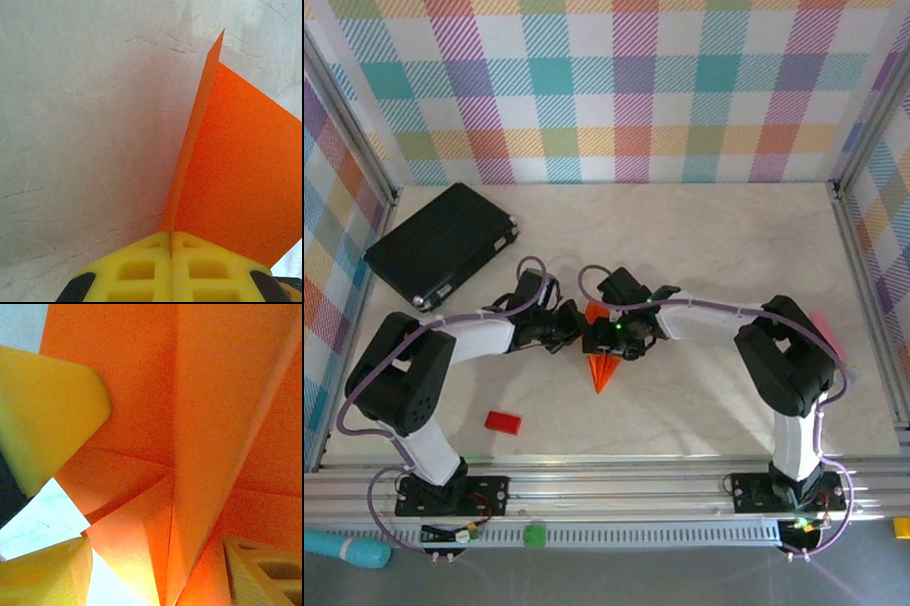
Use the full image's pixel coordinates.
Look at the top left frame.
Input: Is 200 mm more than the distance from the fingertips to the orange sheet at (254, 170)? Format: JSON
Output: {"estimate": true}
